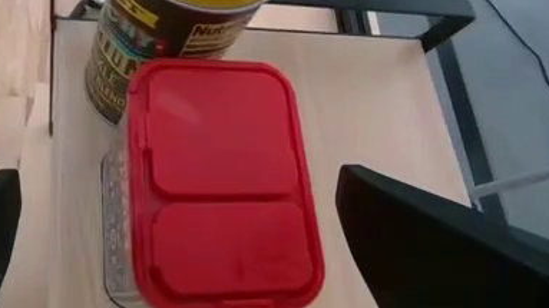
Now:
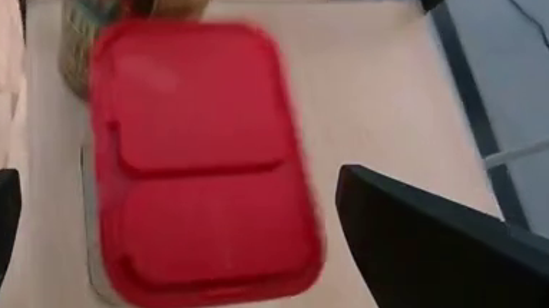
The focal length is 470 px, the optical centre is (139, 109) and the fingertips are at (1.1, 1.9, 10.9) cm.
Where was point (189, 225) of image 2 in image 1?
[210, 244]
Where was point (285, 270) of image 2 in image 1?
[291, 287]
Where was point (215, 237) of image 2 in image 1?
[232, 256]
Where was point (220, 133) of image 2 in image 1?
[239, 165]
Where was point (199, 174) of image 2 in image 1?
[219, 199]
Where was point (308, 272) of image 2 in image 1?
[311, 290]
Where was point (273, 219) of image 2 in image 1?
[282, 243]
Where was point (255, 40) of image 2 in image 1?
[273, 82]
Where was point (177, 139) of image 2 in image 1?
[201, 168]
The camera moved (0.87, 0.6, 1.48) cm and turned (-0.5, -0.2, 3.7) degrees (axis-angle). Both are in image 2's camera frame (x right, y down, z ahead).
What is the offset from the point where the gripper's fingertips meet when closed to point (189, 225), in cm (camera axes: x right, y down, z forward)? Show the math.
Same point in image 1: (210, 244)
Lens distortion: small
Without the rotation = (210, 244) rotated by (0.5, 0.2, -3.7) degrees = (220, 235)
Shift in x = 220 - 189 = 31 px
Pixels from centre = 220 - 139 = 81 px
Depth = (focal length × move right - pixels from centre × move ahead) / shift = (470 × 0.87 - 81 × 1.48) / 31 = (408.9 - 119.88) / 31 = 289.02 / 31 = 9.3 cm
Right of the camera = (x - centre x) × depth / focal length = (189 - 139) × 9.3 / 470 = 1.0 cm
Down from the camera = (y - centre y) × depth / focal length = (225 - 109) × 9.3 / 470 = 2.3 cm
Offset = (right, down, depth) - fingertips = (1.0, 2.3, 9.3) - (1.1, 1.9, 10.9) = (-0.1, 0.4, -1.6) cm
Between the fingers? yes
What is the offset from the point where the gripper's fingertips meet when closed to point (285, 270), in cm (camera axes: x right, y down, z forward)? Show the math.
Same point in image 1: (291, 287)
Lens distortion: small
Without the rotation = (291, 287) rotated by (0.5, 0.2, -3.7) degrees = (303, 272)
Shift in x = 303 - 285 = 18 px
Pixels from centre = 303 - 139 = 164 px
Depth = (focal length × move right - pixels from centre × move ahead) / shift = (470 × 0.87 - 164 × 1.48) / 18 = (408.9 - 242.72) / 18 = 166.18 / 18 = 9.2 cm
Right of the camera = (x - centre x) × depth / focal length = (285 - 139) × 9.2 / 470 = 2.9 cm
Down from the camera = (y - centre y) × depth / focal length = (270 - 109) × 9.2 / 470 = 3.2 cm
Offset = (right, down, depth) - fingertips = (2.9, 3.2, 9.2) - (1.1, 1.9, 10.9) = (1.8, 1.3, -1.7) cm
Between the fingers? yes
